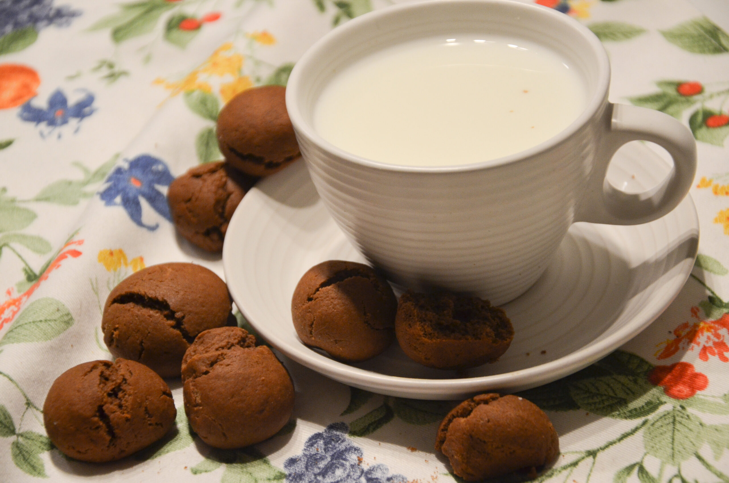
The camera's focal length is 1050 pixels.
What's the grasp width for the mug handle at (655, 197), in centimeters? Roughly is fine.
approx. 3 centimeters
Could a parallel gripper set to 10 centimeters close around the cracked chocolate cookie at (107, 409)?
yes
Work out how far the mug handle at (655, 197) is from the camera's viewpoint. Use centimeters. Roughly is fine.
approx. 34 centimeters
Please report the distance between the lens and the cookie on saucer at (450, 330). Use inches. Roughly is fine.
approx. 13 inches
